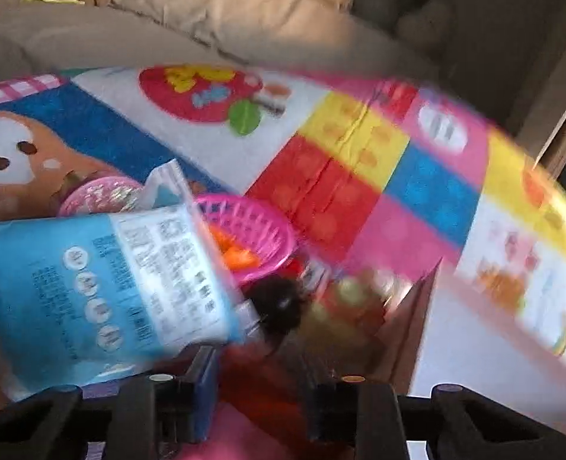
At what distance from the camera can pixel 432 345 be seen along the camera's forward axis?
11.68 inches

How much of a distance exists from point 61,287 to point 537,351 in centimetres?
29.6

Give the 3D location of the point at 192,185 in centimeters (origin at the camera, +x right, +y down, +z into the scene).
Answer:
(-7.1, -3.5, 34.3)

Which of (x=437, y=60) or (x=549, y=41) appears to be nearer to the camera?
(x=549, y=41)

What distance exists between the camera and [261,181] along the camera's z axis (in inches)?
14.77

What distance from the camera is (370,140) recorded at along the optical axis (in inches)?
17.34

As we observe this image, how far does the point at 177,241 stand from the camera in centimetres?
17.8

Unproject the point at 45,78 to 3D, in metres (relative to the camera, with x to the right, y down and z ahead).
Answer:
(-0.220, -0.146, 0.356)

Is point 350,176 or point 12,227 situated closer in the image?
point 12,227

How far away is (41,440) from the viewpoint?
0.200ft

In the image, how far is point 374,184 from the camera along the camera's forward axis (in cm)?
41.4

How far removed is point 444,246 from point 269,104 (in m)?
0.22

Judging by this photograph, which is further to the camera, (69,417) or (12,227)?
(12,227)

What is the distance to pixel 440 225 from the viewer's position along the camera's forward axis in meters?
0.41

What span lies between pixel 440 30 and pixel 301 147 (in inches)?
39.96

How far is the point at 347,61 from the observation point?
1165 mm

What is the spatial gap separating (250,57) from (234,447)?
1239 mm

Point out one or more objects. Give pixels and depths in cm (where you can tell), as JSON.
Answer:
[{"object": "pink basket", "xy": [249, 226]}, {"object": "open cardboard box", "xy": [421, 327], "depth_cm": 19.3}]
